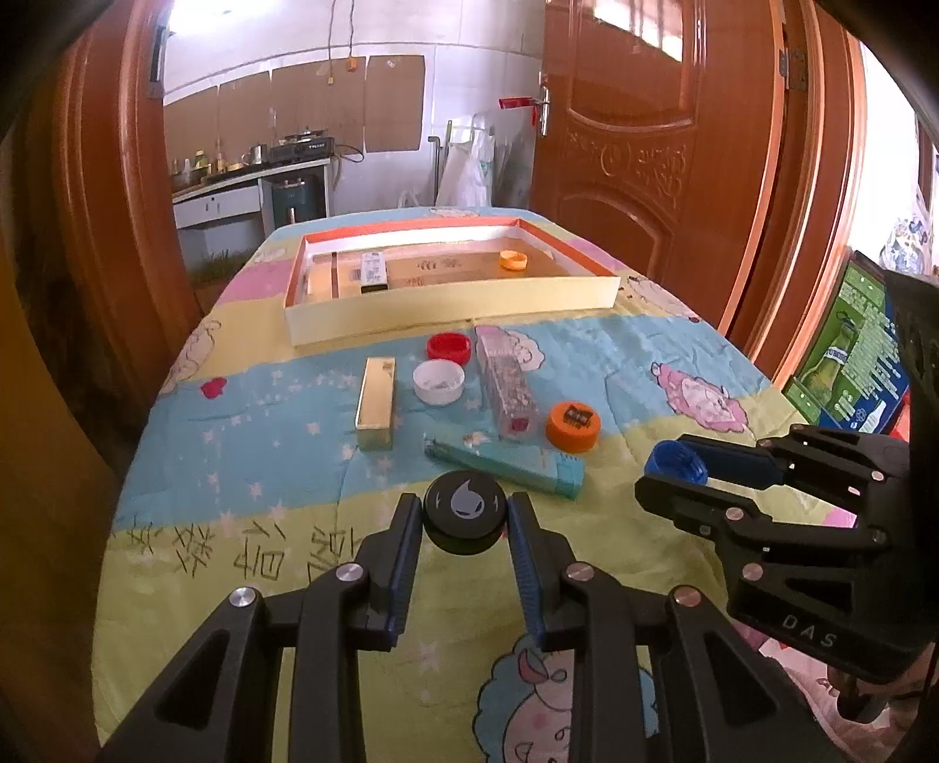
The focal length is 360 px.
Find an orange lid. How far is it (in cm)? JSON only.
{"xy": [572, 427], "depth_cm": 18.4}
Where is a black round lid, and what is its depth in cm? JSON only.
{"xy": [464, 504], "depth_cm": 11.8}
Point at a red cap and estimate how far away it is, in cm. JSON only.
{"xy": [451, 345], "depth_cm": 24.8}
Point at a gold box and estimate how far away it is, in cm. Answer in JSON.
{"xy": [376, 398], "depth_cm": 18.9}
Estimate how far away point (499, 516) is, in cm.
11.5
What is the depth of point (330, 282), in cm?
32.6
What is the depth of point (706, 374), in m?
0.255
